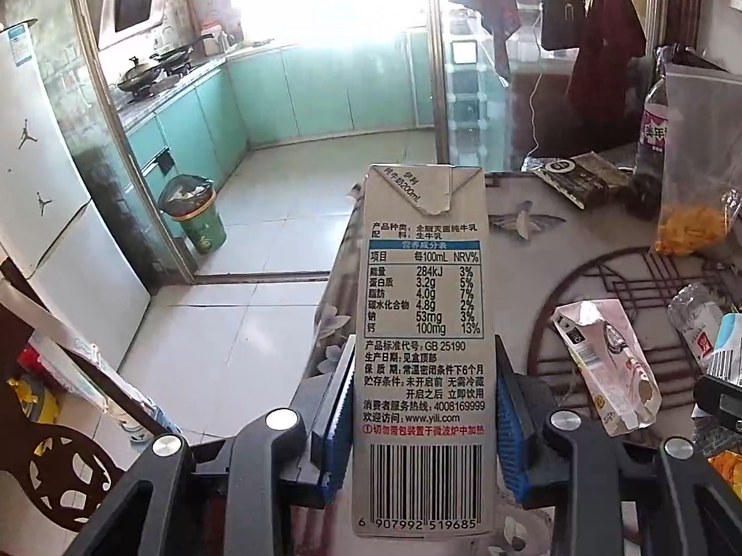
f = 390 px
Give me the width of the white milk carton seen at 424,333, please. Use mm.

Roughly 36 mm.

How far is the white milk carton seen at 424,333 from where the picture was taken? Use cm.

That's 10.0 cm.

